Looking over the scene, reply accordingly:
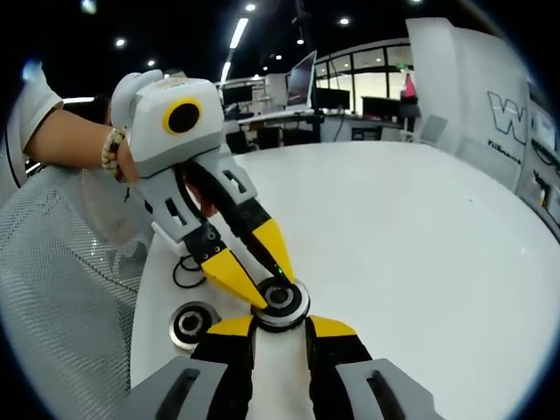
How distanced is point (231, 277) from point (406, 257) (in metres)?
0.173

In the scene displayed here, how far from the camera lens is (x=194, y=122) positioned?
0.315 ft

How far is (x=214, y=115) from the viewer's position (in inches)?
4.07

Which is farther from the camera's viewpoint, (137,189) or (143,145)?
(137,189)

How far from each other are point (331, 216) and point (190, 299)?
188 millimetres

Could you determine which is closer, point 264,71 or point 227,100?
point 227,100

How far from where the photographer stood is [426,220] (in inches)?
8.29

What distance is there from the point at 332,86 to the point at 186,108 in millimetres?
3897

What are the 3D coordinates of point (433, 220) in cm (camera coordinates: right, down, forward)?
(22.4, 1.1, 20.9)

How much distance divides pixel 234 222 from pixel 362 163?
37.9 centimetres

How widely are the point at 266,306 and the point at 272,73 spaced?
14.988 ft

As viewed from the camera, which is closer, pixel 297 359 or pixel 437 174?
pixel 297 359

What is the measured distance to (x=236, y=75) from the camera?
331.0 cm

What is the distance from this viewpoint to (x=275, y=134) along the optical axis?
2.560 meters

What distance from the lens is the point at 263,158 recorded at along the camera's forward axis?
1.557ft

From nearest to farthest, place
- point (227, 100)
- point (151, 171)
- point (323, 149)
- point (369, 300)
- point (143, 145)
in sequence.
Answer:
1. point (143, 145)
2. point (151, 171)
3. point (369, 300)
4. point (323, 149)
5. point (227, 100)

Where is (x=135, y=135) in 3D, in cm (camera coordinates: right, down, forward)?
(-8.1, -4.4, 7.7)

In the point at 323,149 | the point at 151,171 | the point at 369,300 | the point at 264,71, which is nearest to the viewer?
the point at 151,171

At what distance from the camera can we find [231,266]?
0.368 feet

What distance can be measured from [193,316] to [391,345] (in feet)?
0.481

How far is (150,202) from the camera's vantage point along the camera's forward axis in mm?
107

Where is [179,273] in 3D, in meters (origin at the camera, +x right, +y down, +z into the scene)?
(-0.105, 0.064, 0.167)

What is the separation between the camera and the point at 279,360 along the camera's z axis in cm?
9.6
